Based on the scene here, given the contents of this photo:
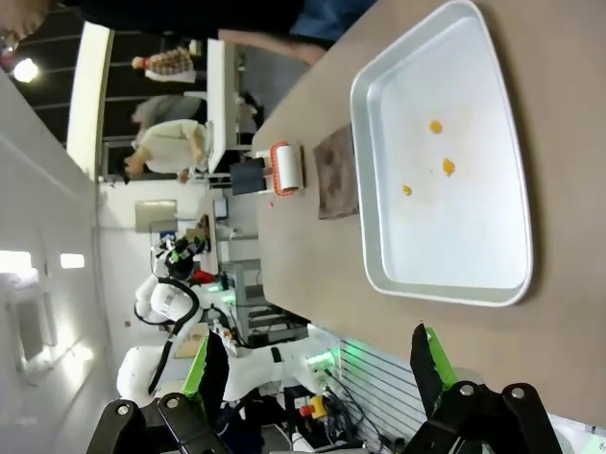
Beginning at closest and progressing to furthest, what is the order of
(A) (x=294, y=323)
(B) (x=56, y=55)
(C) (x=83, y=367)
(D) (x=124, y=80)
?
(A) (x=294, y=323) < (C) (x=83, y=367) < (B) (x=56, y=55) < (D) (x=124, y=80)

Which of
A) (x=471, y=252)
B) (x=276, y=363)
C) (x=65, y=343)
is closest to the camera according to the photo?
(x=471, y=252)

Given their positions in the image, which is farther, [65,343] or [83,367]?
[83,367]

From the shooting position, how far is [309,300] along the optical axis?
2.810 feet

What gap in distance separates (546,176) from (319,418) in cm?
108.4

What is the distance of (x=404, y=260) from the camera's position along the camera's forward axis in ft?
1.645

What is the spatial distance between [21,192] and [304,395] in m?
2.896

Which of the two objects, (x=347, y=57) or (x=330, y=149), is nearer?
(x=347, y=57)

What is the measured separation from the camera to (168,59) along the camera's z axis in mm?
4164

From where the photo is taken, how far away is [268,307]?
2.538 m

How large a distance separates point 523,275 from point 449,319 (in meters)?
0.133

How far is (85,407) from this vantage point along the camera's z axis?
3.094 meters

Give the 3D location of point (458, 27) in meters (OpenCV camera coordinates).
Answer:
(0.191, -0.248, 0.356)

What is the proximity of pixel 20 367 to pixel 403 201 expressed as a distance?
9.637 ft

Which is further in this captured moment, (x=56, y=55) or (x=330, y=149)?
(x=56, y=55)

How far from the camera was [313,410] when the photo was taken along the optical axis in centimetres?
109.1

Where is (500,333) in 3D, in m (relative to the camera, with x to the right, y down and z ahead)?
(0.222, 0.119, 0.339)

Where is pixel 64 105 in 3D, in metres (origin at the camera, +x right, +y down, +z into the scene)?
(-3.746, -1.938, 4.409)

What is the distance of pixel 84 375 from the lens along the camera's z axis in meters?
3.382

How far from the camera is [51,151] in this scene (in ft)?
10.265

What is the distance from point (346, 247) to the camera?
0.675 metres

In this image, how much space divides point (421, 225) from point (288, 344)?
73.4 cm

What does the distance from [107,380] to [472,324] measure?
5316mm
